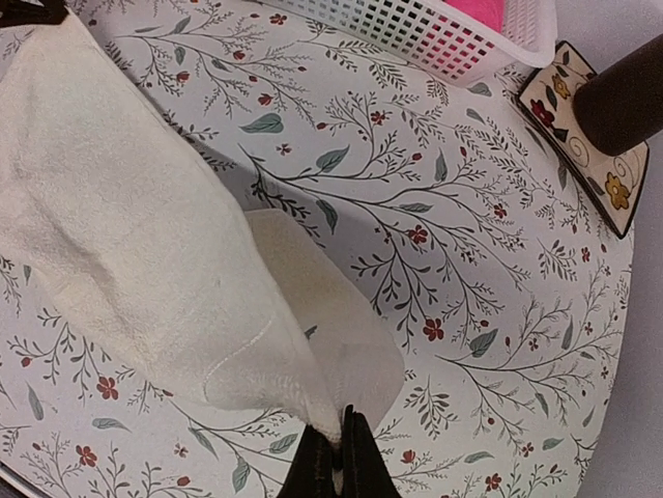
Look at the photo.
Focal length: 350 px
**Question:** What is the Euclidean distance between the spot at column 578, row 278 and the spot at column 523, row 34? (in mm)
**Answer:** About 246 millimetres.

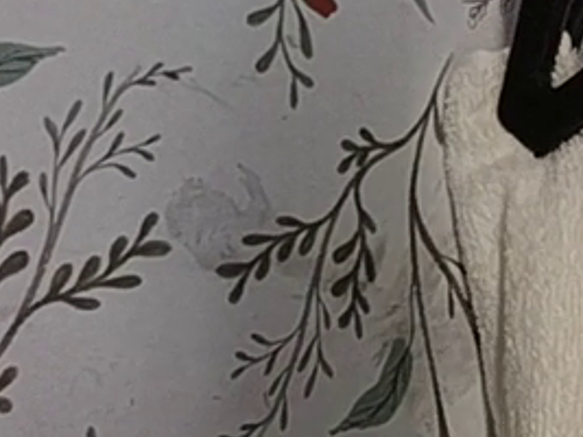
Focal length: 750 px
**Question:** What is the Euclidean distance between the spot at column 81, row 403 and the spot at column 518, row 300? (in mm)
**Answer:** About 100 millimetres.

